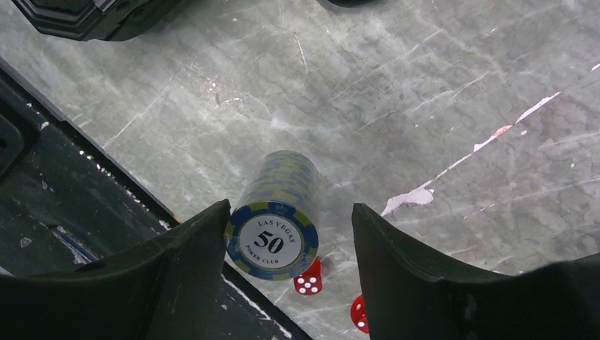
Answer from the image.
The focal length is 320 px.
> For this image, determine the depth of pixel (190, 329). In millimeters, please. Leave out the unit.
95
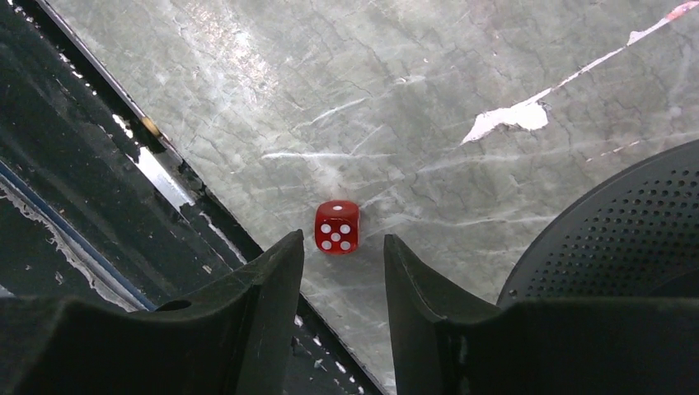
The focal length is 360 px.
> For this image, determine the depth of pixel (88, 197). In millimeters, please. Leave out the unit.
162
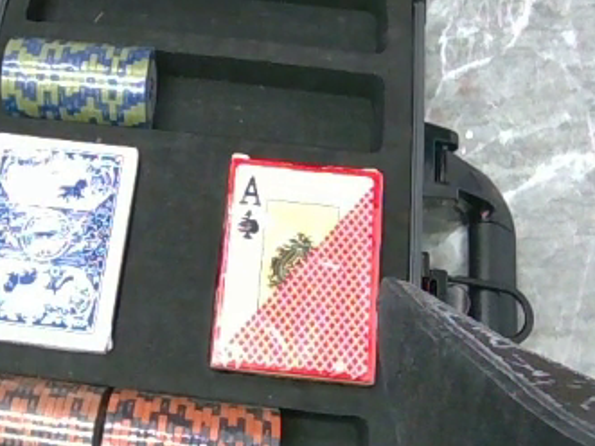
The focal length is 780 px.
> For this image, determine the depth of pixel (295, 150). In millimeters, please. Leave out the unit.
350
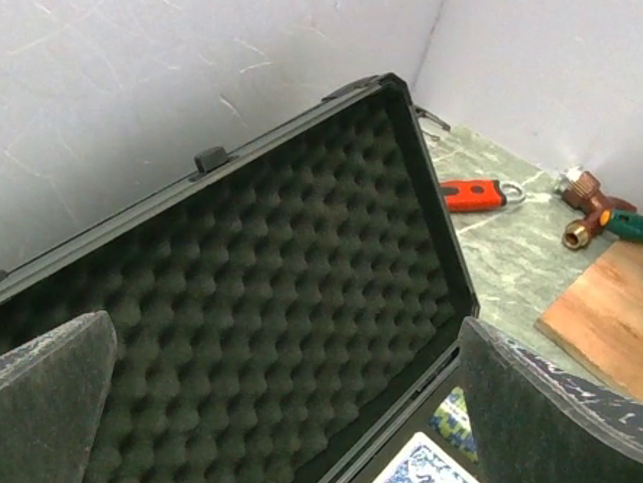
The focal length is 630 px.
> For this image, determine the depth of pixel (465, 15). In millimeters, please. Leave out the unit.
702
